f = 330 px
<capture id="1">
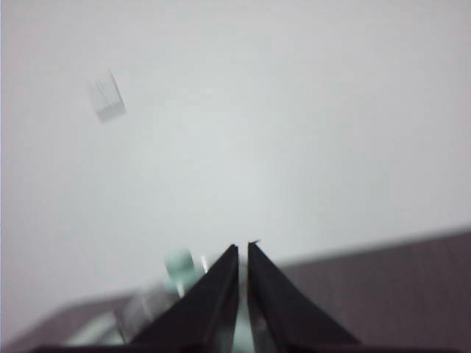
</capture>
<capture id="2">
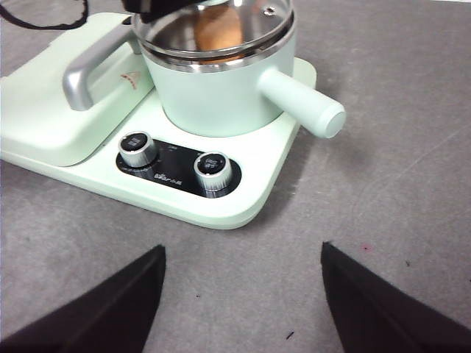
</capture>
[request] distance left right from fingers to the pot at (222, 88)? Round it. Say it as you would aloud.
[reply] Left two centimetres
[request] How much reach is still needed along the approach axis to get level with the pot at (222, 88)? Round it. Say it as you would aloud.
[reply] Twenty-one centimetres
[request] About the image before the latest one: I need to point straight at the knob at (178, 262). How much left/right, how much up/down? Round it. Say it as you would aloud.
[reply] Left seven centimetres, then down fifteen centimetres
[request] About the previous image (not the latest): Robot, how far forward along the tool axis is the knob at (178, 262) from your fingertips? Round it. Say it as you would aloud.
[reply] Twenty-one centimetres
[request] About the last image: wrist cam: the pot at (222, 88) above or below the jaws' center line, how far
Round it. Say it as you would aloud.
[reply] Up four centimetres
